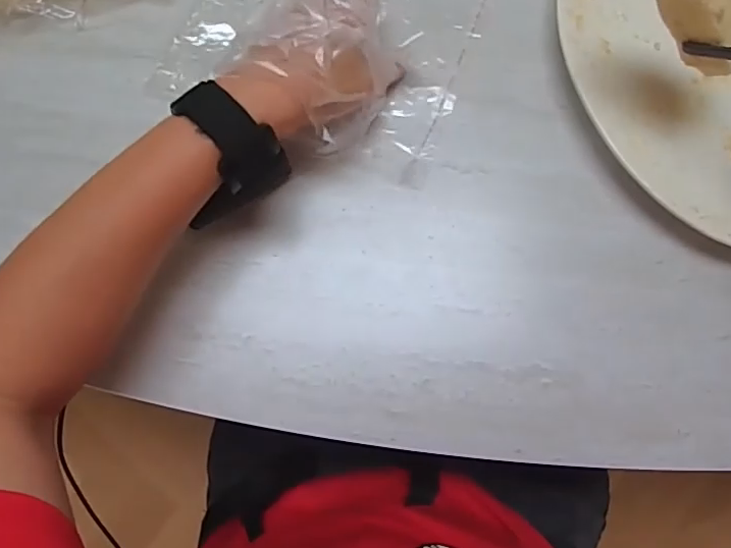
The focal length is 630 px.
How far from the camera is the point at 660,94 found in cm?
38.5

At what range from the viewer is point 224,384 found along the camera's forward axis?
1.195 ft

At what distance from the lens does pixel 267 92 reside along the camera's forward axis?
0.989ft

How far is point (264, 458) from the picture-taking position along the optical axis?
545mm

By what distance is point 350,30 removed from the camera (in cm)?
32.5

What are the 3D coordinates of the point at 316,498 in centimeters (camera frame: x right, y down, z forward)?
(-4.0, 17.8, 47.1)

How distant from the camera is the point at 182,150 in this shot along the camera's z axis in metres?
0.278

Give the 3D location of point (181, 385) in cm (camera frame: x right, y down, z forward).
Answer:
(-11.2, 6.9, 36.4)

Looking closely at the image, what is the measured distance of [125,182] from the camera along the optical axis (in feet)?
0.880

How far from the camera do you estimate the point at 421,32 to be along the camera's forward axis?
40.3 centimetres

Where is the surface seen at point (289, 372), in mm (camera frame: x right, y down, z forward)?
(-45, 59, 365)

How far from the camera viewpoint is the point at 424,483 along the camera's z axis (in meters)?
0.467
